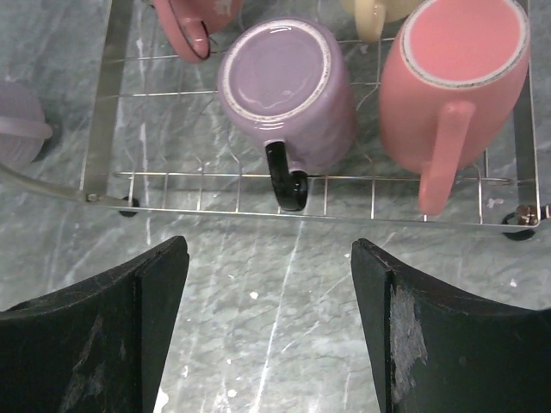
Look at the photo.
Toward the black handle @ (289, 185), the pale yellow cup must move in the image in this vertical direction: down.
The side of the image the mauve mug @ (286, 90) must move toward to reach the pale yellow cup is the right.
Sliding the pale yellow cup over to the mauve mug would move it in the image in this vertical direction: down.
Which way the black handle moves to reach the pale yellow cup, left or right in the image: right.
